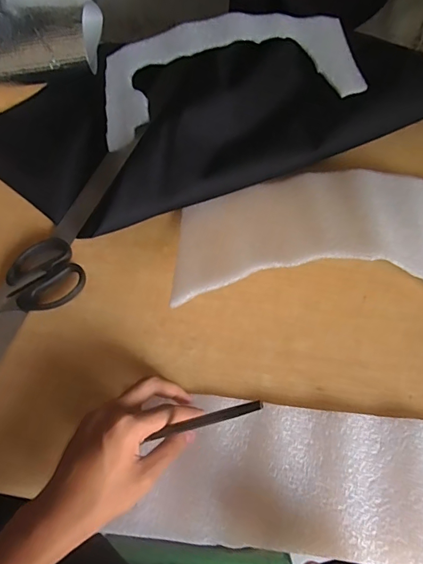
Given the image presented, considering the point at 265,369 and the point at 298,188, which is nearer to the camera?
the point at 265,369

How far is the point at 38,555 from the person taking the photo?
284 millimetres

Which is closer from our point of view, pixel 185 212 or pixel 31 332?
pixel 31 332

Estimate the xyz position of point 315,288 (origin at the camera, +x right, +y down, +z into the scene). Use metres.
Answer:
(0.110, 0.007, 0.445)

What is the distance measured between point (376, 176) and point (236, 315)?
0.718 ft

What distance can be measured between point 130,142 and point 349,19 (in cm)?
69.5

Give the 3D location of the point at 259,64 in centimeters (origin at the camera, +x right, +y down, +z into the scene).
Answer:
(5.4, -24.6, 47.7)

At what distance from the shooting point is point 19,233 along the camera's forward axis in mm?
470

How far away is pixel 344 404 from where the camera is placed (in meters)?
0.399

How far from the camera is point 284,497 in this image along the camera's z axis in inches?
13.98

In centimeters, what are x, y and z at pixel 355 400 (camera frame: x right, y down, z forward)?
(13.6, 11.2, 39.9)

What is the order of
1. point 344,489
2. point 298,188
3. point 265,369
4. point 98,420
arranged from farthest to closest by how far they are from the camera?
1. point 298,188
2. point 265,369
3. point 344,489
4. point 98,420

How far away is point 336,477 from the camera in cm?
35.9

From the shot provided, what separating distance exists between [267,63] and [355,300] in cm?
28.3

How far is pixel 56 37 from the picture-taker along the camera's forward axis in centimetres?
51.0

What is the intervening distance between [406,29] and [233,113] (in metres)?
0.921

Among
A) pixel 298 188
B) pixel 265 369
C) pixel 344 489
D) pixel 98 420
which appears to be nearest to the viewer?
pixel 98 420

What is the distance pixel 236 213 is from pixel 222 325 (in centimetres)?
12.0

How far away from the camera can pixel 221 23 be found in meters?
0.477

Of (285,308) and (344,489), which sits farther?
(285,308)

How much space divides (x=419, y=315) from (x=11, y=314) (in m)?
0.416

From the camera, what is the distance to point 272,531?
0.346 meters

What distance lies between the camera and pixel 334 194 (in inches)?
17.60
